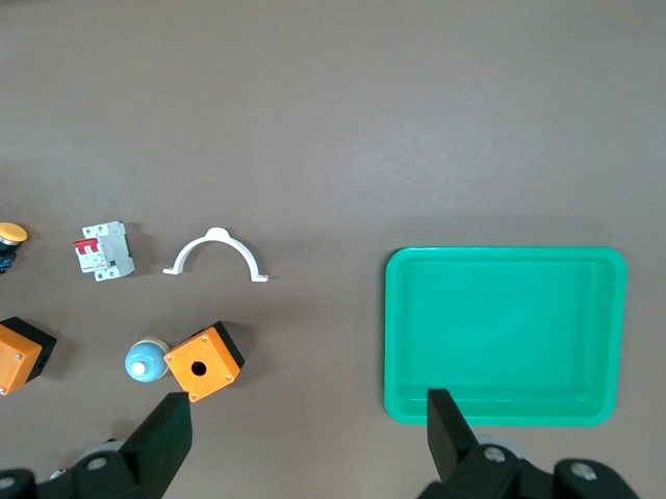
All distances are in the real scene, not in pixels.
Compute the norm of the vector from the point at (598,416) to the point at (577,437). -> 62 millimeters
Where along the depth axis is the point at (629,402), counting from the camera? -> 595 millimeters
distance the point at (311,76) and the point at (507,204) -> 324 millimeters
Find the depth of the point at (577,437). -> 606 millimeters
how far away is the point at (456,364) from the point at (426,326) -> 74 millimeters
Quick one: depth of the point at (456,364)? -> 597 millimeters
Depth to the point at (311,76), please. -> 550 millimeters
